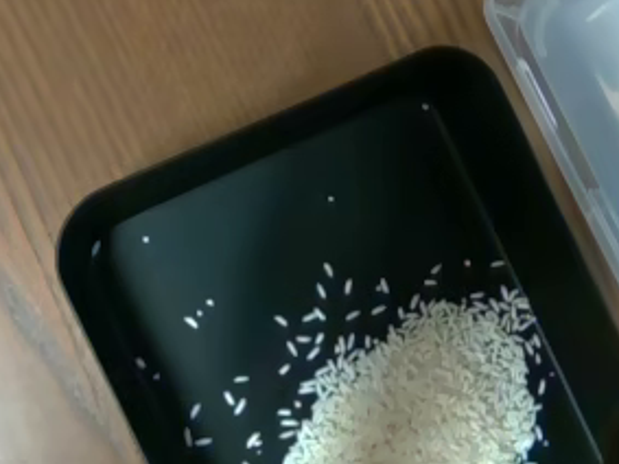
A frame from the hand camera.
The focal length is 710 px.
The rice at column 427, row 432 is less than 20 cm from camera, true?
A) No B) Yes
A) No
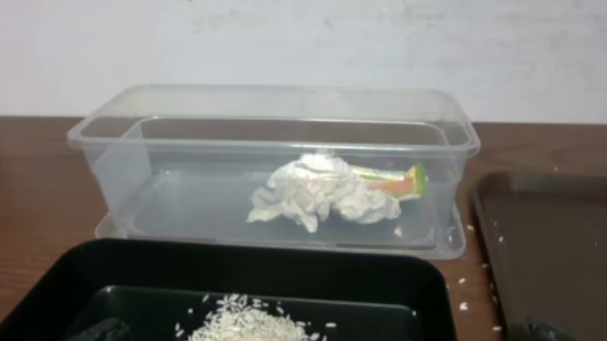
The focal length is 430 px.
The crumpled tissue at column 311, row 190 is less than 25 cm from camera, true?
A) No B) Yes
A) No
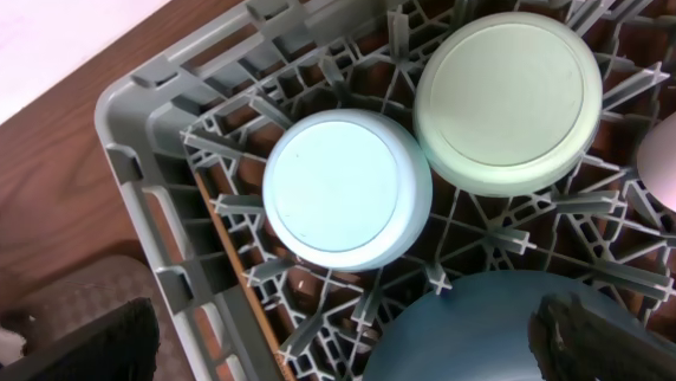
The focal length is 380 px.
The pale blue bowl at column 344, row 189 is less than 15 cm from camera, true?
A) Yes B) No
B) No
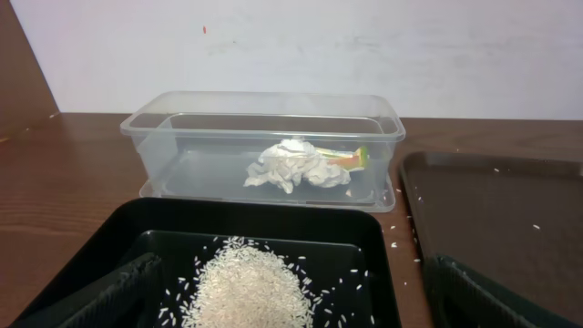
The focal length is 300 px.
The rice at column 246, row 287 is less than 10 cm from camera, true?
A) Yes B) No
B) No
